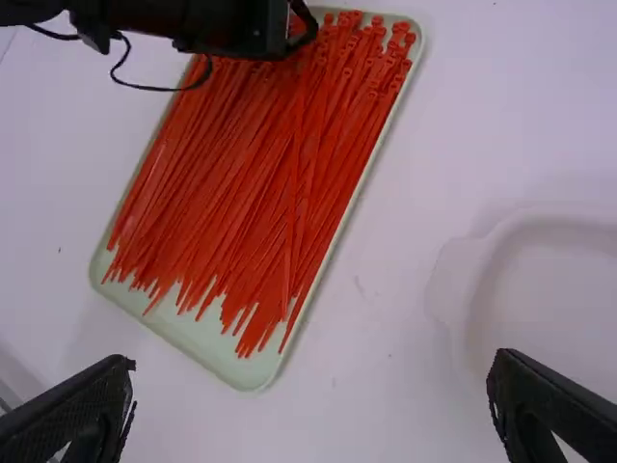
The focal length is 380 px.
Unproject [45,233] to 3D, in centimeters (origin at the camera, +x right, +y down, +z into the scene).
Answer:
(-34.2, -0.3, 48.6)

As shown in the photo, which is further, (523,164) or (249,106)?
(249,106)

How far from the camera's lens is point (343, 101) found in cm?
35.4

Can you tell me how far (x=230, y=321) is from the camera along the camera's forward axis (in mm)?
353

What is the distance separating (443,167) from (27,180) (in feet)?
1.808

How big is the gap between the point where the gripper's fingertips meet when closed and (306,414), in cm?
24.5

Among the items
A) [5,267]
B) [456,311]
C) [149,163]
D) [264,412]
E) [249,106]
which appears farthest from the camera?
[5,267]

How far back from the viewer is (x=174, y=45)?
0.933ft

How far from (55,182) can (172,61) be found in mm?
227

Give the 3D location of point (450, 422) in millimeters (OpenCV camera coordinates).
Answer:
(103, 136, 273)

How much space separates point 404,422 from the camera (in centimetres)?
28.4

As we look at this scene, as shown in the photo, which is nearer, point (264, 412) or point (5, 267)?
point (264, 412)

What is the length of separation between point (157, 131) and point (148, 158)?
3.4 centimetres

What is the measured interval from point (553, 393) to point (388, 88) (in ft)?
1.021

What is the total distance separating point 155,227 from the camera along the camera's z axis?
1.337ft

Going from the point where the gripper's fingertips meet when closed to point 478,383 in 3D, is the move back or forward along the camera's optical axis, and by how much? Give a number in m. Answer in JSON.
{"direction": "forward", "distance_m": 0.148}

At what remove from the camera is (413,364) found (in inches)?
11.47

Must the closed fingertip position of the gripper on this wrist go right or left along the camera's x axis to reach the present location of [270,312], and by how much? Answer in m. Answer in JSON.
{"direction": "left", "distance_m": 0.036}

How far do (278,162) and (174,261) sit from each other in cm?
14.8

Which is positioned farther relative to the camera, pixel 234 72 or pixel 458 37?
pixel 234 72

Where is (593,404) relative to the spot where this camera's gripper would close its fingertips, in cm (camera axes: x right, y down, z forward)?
(4.9, -0.5, -3.0)

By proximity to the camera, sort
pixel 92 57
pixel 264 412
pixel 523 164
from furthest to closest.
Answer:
pixel 92 57 → pixel 264 412 → pixel 523 164

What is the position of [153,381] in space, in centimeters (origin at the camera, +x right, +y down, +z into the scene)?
(-15.5, 14.5, 37.3)

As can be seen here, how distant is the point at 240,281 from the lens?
35.6 cm

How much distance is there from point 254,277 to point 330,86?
7.70 inches

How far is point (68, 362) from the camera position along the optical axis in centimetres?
42.0

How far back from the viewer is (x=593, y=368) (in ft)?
0.814
